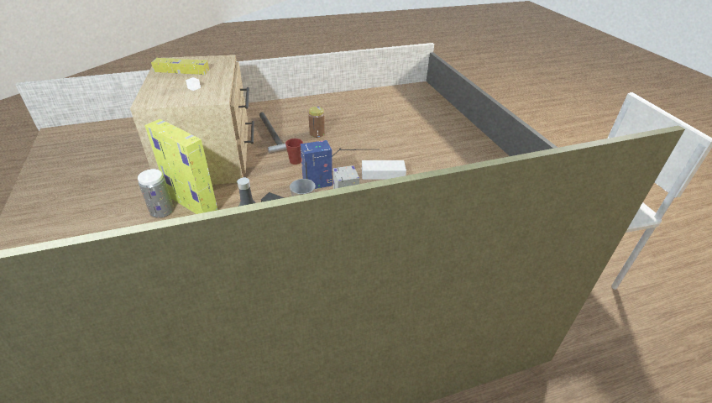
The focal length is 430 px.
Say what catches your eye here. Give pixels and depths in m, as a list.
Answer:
- box (182, 166): 1.320 m
- jar (316, 122): 1.797 m
- cup (294, 150): 1.634 m

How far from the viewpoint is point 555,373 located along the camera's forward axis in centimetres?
174.8

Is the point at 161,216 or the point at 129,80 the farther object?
the point at 129,80

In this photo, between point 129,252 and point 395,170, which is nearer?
point 129,252

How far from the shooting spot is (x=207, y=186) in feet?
4.50

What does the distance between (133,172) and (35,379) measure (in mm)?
891

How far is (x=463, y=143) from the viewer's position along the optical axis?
1838mm

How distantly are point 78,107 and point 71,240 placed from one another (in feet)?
4.64

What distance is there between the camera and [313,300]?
1.03m

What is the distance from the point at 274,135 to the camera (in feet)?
5.93

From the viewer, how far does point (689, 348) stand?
1855mm

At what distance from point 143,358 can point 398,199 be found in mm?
675

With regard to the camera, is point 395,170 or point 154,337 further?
point 395,170

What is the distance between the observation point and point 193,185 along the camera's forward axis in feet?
4.41

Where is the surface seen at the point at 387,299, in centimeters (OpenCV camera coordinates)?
(8.3, 25.9, 112.7)

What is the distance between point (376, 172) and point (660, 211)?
1229mm

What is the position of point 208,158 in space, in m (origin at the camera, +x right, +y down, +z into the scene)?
(-0.519, -0.152, 1.499)

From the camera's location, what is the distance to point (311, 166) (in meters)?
1.50
